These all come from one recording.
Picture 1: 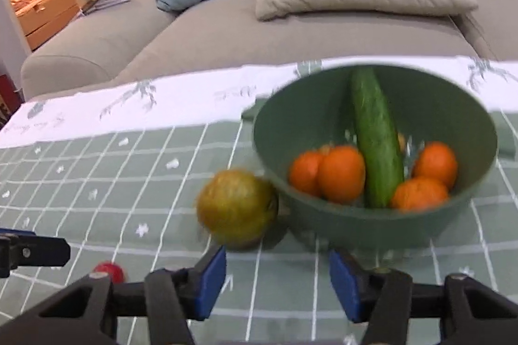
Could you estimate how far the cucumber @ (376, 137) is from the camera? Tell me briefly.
Maybe 0.287 m.
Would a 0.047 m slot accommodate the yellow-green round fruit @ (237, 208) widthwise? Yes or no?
no
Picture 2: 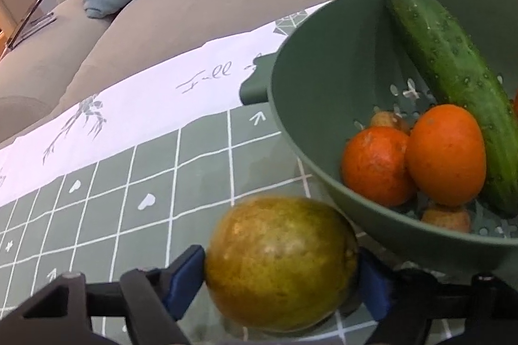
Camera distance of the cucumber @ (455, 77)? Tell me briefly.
Roughly 0.158 m.
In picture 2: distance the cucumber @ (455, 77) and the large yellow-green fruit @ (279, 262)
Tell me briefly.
It comes to 0.128 m.
